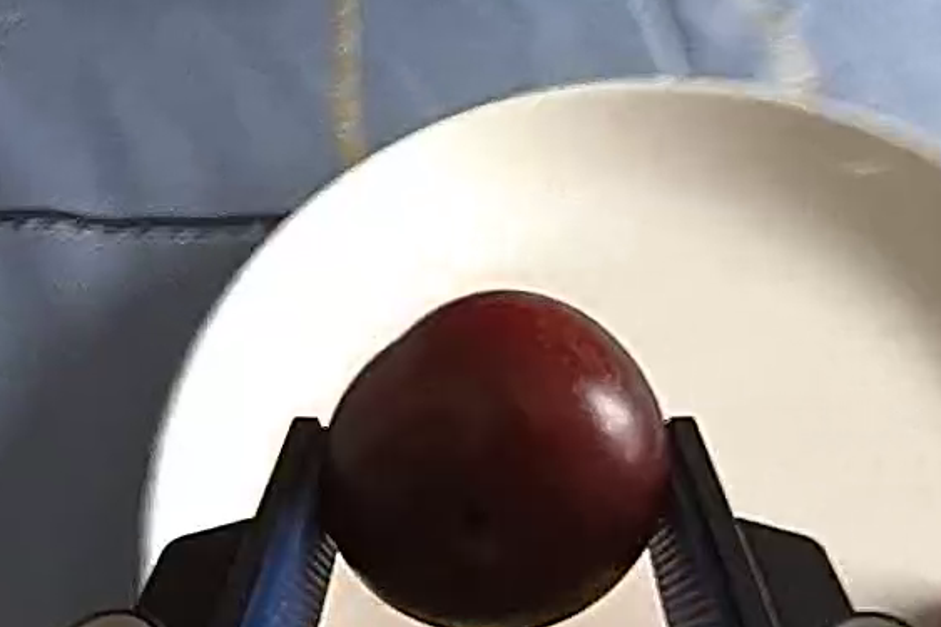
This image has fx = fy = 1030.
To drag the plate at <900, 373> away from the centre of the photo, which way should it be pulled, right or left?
Right.
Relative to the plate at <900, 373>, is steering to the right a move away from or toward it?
Toward.
